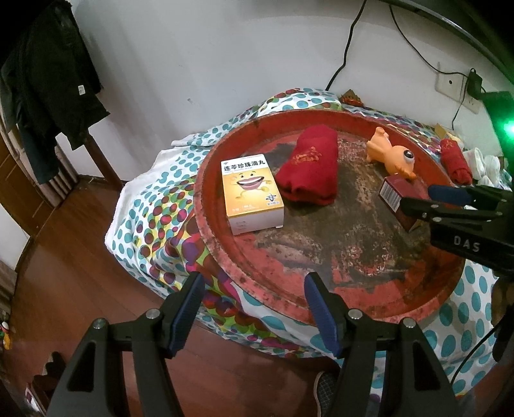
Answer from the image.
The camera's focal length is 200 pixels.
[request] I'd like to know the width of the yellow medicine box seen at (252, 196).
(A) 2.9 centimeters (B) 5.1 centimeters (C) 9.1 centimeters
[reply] B
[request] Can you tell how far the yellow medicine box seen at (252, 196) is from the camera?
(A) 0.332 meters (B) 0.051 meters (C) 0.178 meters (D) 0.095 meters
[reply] C
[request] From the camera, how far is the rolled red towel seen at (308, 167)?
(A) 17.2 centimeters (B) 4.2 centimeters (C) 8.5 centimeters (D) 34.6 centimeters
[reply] A
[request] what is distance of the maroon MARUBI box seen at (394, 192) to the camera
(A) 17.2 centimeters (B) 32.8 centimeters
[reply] A
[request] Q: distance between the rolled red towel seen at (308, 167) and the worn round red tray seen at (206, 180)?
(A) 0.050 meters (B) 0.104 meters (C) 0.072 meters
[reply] B
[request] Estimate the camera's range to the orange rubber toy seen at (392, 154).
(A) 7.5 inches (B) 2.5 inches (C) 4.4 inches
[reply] A
